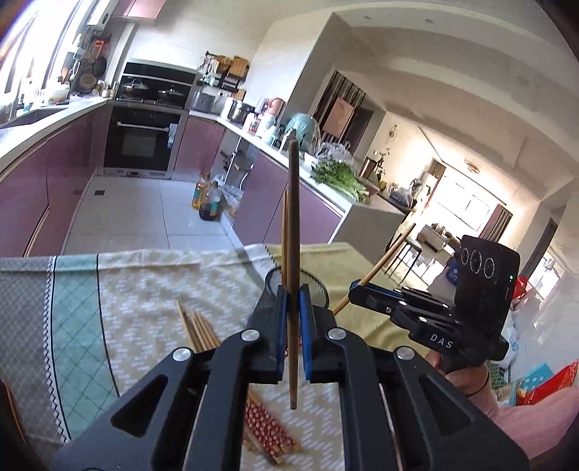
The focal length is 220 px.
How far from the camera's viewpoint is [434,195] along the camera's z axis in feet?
19.351

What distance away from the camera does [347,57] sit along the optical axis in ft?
7.829

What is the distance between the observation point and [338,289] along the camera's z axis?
476 mm

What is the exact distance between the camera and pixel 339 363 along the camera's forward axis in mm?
67

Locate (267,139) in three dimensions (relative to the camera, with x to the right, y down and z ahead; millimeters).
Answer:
(-173, -691, 1522)

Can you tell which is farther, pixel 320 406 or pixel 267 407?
pixel 320 406

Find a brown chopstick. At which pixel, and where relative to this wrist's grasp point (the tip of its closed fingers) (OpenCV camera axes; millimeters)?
(294, 232), offset (2, -36, -19)

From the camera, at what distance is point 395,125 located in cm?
432.8

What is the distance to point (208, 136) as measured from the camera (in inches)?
83.56

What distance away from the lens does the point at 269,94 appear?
1.889m

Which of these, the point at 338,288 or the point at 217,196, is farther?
the point at 217,196

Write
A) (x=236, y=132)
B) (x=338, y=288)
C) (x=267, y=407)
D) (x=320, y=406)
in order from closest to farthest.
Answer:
1. (x=267, y=407)
2. (x=320, y=406)
3. (x=338, y=288)
4. (x=236, y=132)

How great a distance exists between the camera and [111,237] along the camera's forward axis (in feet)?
3.798

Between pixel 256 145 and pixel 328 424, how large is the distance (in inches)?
58.95

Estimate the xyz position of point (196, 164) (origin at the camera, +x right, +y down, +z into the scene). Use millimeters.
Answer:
(-1062, -787, 2260)

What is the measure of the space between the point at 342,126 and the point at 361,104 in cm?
71.6

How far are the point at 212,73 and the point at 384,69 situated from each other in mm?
2253

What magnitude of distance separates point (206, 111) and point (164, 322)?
2.431m
